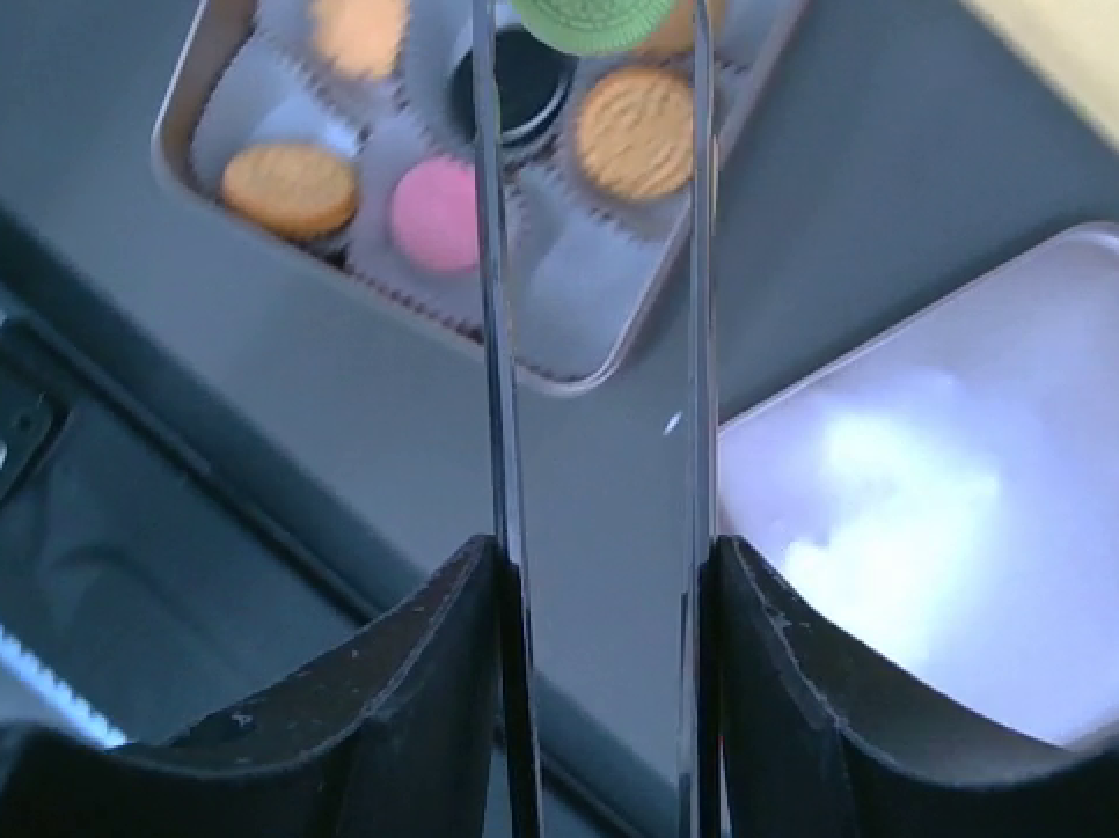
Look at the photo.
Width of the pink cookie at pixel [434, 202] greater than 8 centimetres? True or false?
false
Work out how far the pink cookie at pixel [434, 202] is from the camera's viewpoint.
Around 33.7 centimetres.
